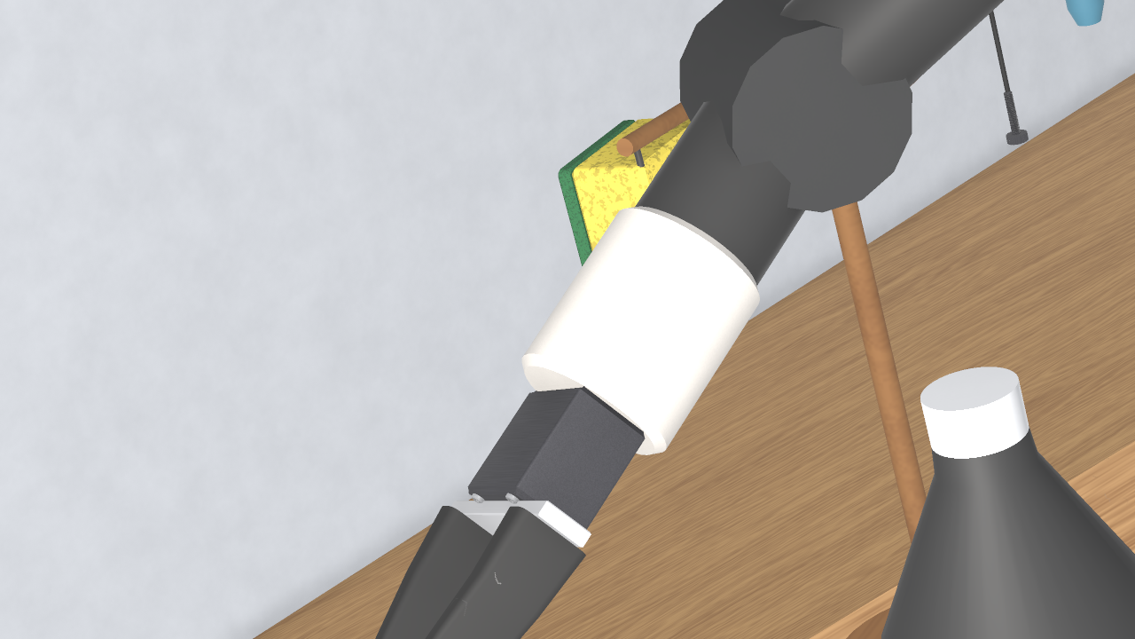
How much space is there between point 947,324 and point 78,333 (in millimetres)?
1268

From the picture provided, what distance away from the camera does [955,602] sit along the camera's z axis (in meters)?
0.895

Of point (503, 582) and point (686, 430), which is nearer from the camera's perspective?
point (503, 582)

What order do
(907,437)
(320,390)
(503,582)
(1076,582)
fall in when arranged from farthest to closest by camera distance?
(320,390) → (907,437) → (503,582) → (1076,582)

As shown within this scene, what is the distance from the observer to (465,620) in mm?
983

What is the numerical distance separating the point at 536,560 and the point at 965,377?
0.544ft

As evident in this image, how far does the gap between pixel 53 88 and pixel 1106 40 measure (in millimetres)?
2047

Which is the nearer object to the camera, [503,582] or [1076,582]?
[1076,582]

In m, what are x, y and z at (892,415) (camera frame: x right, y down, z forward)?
(0.145, 0.043, 1.334)

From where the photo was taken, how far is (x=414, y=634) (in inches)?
40.74

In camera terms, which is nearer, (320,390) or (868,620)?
(868,620)

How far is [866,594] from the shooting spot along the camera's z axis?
137.21 inches

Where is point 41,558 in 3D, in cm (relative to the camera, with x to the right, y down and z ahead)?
(-63.0, 28.6, 357.0)

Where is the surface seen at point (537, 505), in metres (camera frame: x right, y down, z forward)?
(-0.010, 0.062, 0.988)

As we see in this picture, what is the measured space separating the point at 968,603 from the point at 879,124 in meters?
0.219

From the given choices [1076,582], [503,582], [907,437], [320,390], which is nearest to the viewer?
[1076,582]

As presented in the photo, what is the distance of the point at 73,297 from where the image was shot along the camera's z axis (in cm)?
356.9

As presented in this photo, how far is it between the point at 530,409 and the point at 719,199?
9.9 cm

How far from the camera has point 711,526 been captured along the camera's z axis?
3762mm

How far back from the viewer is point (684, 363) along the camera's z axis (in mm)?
1024

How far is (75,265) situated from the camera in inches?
140.44

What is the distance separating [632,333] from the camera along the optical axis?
1.018m

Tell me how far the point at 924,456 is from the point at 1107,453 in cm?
24.5
